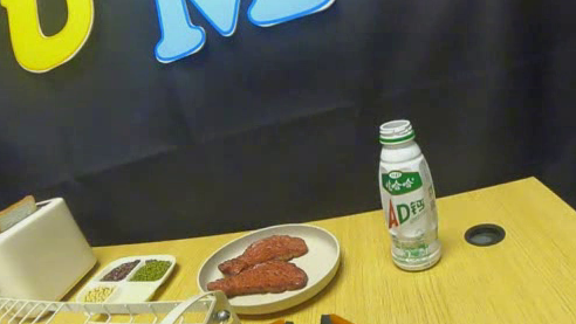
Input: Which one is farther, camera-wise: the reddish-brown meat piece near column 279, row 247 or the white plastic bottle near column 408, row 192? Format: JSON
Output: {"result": "reddish-brown meat piece"}
